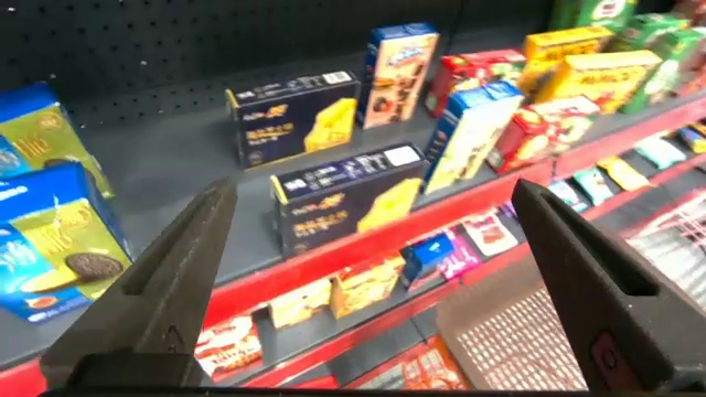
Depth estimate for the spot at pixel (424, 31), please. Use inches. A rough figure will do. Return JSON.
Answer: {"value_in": 19}
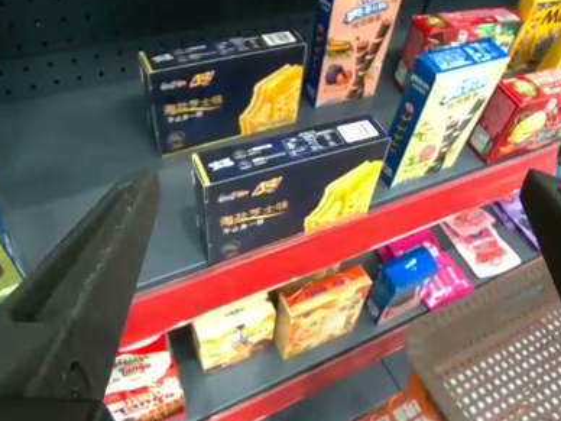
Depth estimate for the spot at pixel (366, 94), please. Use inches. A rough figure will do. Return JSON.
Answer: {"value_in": 24}
